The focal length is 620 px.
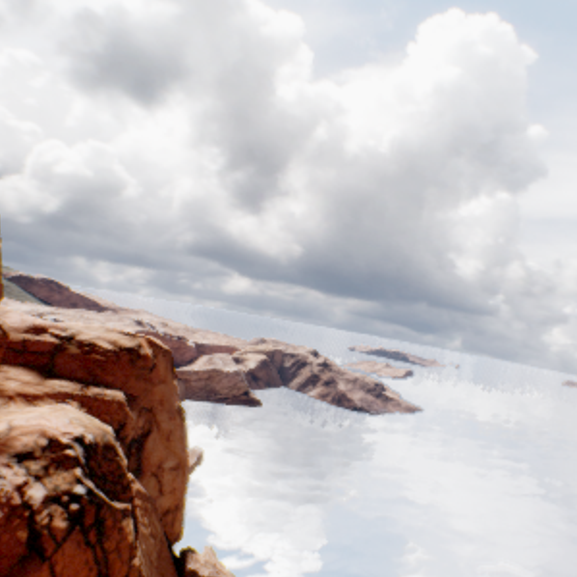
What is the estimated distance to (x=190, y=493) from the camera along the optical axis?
248 feet

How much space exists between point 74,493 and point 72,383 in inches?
741

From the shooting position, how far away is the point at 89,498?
3556 cm

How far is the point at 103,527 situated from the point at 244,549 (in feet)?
94.7

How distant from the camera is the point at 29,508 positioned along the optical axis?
107 ft

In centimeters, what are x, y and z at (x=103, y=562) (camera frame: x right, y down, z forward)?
(-1033, 1587, 3595)

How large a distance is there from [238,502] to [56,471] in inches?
1672

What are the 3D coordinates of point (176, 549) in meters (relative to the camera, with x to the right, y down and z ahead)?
(-10.36, 25.32, 59.53)

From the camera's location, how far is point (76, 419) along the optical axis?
4085 cm

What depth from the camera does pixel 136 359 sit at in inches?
2281

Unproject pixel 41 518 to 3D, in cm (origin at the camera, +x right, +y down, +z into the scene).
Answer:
(-1244, 1203, 3296)

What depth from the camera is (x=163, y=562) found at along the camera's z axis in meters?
49.7

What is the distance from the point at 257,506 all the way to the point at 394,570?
777 inches

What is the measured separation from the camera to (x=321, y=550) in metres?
63.3

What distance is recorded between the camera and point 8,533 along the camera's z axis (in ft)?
103

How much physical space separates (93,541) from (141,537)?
1258 centimetres

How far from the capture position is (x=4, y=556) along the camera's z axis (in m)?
31.0
